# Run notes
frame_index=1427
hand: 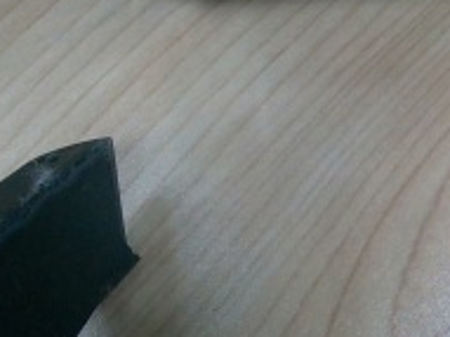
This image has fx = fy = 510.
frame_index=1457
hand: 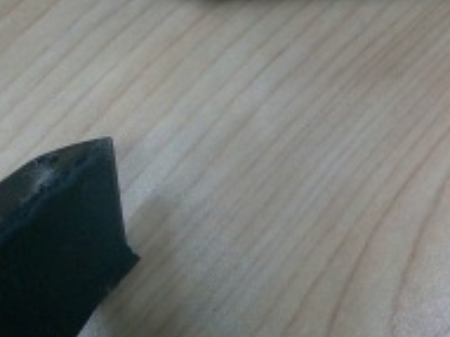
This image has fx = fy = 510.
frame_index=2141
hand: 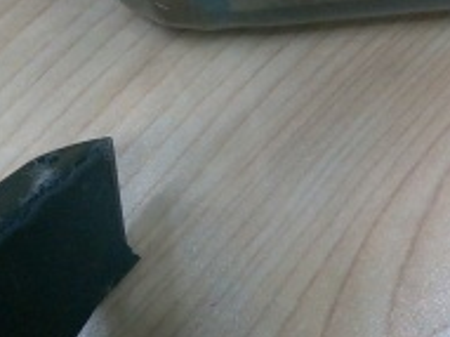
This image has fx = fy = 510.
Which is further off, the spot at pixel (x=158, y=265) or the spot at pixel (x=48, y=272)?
the spot at pixel (x=158, y=265)
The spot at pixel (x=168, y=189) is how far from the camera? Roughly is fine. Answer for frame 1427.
11 centimeters
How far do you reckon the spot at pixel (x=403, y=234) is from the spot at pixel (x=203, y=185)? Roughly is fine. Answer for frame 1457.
4 centimeters
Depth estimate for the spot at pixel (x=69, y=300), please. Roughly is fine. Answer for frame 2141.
8 centimeters
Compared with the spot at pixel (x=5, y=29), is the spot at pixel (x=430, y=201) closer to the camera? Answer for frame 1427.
yes
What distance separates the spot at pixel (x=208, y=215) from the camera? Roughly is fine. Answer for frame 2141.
10 centimeters
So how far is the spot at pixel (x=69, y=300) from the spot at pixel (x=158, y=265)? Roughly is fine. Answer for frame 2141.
3 centimeters
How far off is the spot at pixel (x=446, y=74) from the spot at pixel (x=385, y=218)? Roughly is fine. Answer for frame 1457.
4 centimeters
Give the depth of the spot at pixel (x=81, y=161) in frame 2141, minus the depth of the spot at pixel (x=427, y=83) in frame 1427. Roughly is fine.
-3 centimeters
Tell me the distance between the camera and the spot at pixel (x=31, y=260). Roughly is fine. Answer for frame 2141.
7 centimeters
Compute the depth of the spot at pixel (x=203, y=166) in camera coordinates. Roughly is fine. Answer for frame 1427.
11 centimeters
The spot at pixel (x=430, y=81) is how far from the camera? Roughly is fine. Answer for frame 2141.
11 centimeters
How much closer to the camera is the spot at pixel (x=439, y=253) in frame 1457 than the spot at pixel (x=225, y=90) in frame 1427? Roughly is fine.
2 centimeters
